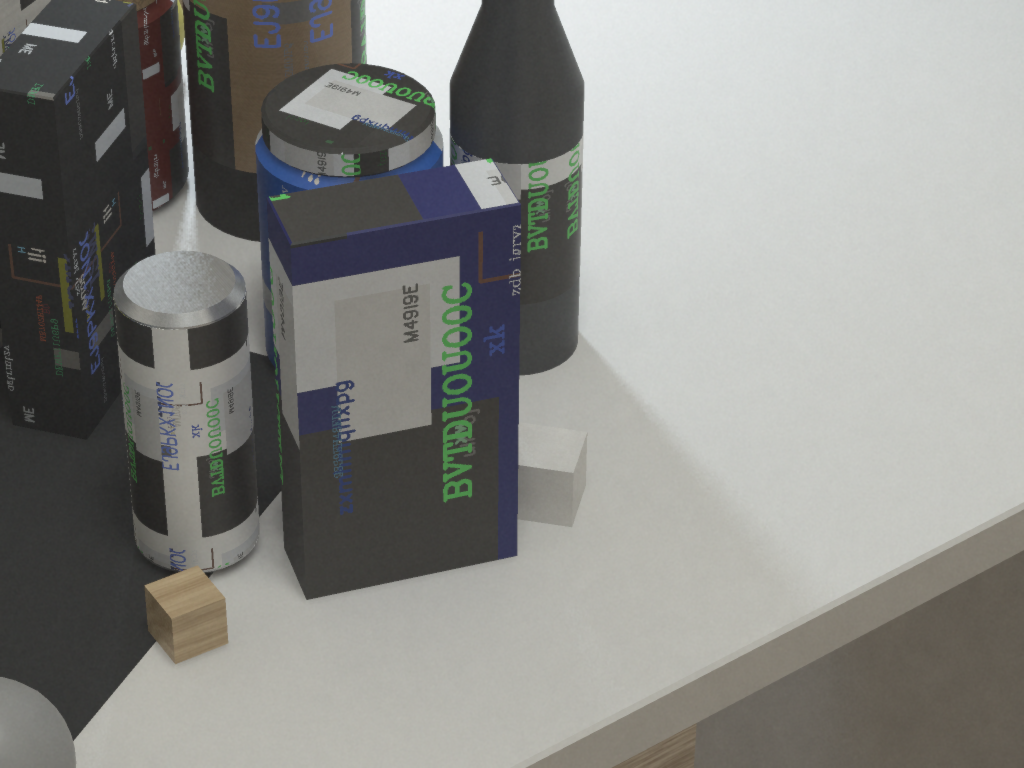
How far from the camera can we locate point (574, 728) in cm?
115.6

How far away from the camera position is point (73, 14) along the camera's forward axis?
125.7 centimetres

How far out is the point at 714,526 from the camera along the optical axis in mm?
1260

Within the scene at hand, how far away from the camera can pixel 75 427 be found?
51.23 inches

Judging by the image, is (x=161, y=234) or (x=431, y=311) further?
(x=161, y=234)

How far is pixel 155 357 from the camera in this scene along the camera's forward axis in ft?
3.805

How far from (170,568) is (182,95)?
0.314m

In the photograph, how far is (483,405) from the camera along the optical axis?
1.188m

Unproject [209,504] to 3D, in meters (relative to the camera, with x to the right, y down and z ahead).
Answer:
(-0.125, 0.050, 1.204)

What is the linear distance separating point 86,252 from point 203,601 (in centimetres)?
17.8

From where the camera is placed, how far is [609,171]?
1493 mm

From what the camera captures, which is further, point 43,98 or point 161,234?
point 161,234

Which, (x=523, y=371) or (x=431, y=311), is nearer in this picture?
(x=431, y=311)

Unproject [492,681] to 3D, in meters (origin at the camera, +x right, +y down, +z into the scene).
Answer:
(-0.008, 0.120, 1.178)

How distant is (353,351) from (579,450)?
144mm

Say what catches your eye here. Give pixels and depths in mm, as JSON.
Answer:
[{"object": "box", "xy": [70, 208], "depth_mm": 1237}, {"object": "can", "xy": [188, 410], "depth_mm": 1174}]

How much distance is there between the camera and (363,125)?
1268 millimetres

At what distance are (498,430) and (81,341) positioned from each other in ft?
0.664
